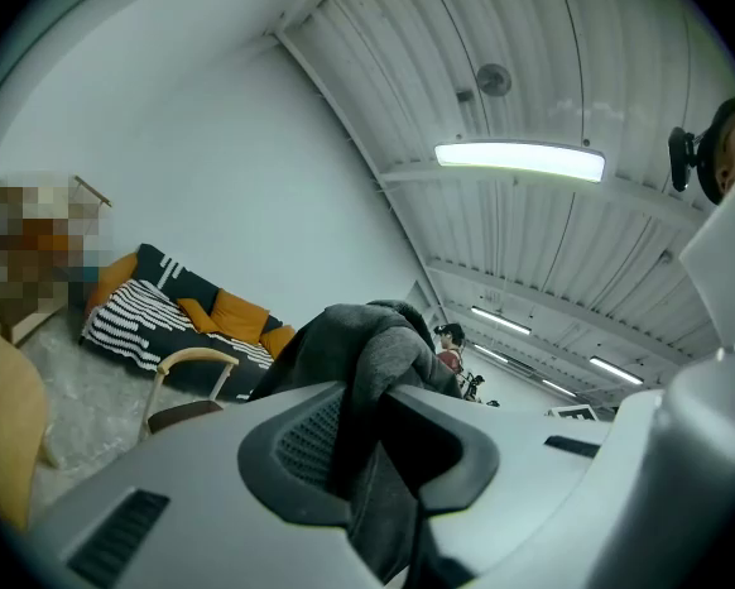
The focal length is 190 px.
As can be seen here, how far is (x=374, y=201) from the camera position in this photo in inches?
122.26

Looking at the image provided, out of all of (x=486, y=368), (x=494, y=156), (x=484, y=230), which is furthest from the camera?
(x=486, y=368)

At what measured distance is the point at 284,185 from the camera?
2.037 metres

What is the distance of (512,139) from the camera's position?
1.064 metres

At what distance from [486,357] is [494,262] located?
4339 mm

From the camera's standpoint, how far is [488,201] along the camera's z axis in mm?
2257

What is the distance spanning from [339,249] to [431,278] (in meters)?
3.010

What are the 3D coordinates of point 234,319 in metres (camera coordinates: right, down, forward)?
(-1.462, 0.274, 1.843)

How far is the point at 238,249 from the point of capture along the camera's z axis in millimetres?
1903

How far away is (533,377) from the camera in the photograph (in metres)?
5.102

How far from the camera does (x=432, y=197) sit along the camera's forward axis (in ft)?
9.321

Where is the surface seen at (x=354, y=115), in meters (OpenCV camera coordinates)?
(-0.181, -2.442, 2.028)

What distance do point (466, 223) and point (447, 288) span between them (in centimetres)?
273.0

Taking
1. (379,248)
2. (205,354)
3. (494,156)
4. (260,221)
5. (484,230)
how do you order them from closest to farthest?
(205,354) → (494,156) → (260,221) → (484,230) → (379,248)

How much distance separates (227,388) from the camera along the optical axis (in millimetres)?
1457

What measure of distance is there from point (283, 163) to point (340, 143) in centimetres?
94.7

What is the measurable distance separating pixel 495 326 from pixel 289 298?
5.503m

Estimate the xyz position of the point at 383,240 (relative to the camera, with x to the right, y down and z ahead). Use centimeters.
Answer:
(30.0, -102.2, 353.4)

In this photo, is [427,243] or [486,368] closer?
[427,243]

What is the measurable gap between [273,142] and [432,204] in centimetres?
254.3

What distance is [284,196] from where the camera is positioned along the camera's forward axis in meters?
2.088

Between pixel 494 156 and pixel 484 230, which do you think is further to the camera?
pixel 484 230

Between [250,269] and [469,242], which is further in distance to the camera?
[469,242]
